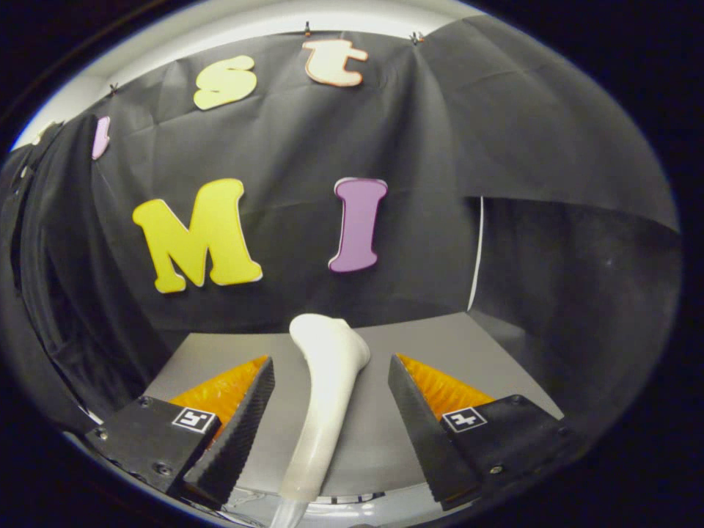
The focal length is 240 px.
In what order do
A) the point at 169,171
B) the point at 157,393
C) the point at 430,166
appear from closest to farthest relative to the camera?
the point at 157,393 < the point at 169,171 < the point at 430,166

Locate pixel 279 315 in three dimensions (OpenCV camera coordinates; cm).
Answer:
(-20.5, 16.7, 64.0)

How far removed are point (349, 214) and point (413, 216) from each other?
192mm

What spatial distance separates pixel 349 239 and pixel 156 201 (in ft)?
1.813

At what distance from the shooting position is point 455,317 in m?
0.412

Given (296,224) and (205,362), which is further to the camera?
(296,224)

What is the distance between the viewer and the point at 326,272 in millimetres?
678

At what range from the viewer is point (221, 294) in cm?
57.3

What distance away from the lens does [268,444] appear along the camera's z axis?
0.161 metres

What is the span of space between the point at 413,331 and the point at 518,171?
446 millimetres

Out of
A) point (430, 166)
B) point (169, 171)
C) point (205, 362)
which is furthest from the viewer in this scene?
point (430, 166)

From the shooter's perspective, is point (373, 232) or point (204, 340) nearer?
point (204, 340)

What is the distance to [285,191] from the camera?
55.3cm

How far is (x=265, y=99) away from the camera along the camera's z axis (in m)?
0.460

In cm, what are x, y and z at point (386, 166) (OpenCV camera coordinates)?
(9.8, -31.3, 61.6)

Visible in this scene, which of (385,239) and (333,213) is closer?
(333,213)

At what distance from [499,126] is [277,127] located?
1.760 ft

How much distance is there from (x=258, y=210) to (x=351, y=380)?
48.7 cm

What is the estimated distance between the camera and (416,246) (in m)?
0.699

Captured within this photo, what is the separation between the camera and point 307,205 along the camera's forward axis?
23.05 inches

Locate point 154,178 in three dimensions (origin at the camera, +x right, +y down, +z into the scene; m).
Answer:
(-0.518, -0.273, 0.437)

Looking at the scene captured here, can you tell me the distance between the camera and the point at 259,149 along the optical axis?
500 mm

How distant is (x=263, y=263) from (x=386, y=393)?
0.472 m
